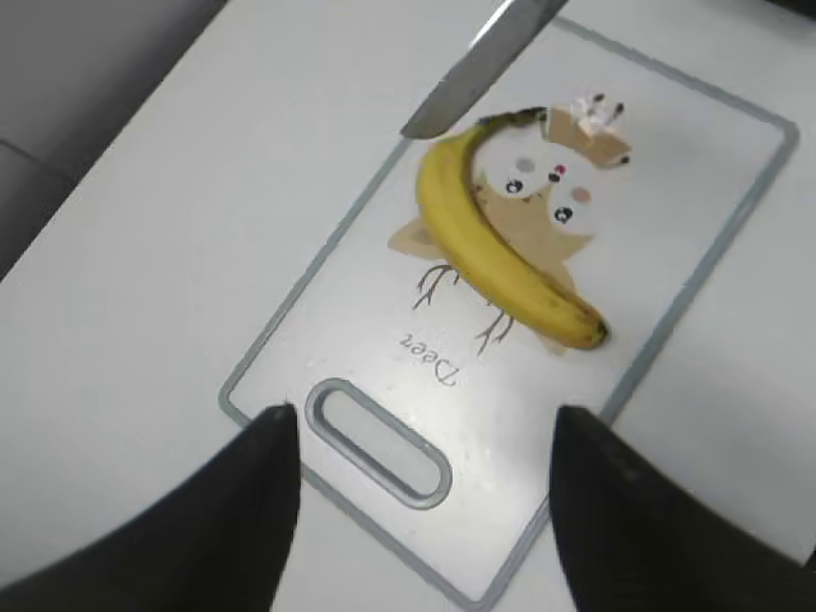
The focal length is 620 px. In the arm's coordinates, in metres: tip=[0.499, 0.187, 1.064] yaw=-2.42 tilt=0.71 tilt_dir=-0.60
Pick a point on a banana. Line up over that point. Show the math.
Banana: pixel (528, 293)
Where the gripper would land: (511, 483)
Error right in the picture ≈ 0.018 m
Error up in the picture ≈ 0.108 m
Picture right, in the arm's axes = (cos(yaw), sin(yaw)) = (cos(-2.42), sin(-2.42)) = (-0.751, -0.661)
Picture up, in the arm's axes = (-sin(yaw), cos(yaw)) = (0.661, -0.751)
Move = error right * picture right + error up * picture up = 0.018 * (-0.751, -0.661) + 0.108 * (0.661, -0.751) = (0.058, -0.093) m
New position = tip + move = (0.499, 0.187) + (0.058, -0.093) = (0.557, 0.094) m
Distance to move = sqrt(0.058^2 + (-0.093)^2) = 0.110 m
Already lined up (within 0.02 m)? 0.110 >= 0.02, so no
